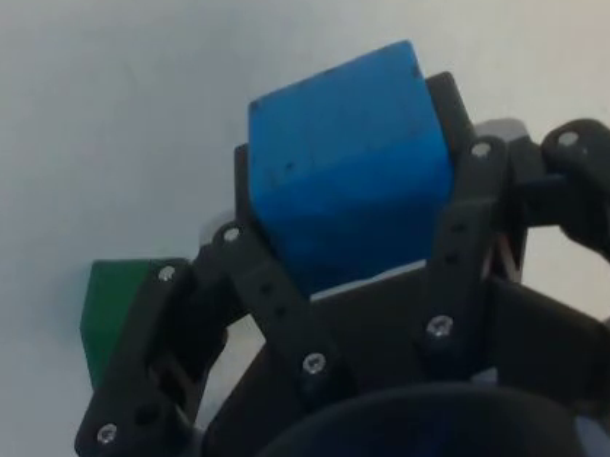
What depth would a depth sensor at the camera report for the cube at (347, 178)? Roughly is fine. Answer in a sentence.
The z-distance from the camera to the cube at (347, 178) is 7in.

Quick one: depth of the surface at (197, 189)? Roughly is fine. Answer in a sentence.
The image puts the surface at (197, 189) at a depth of 16in.

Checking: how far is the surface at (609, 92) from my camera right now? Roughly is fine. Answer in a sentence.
In this image, the depth of the surface at (609, 92) is roughly 16in.

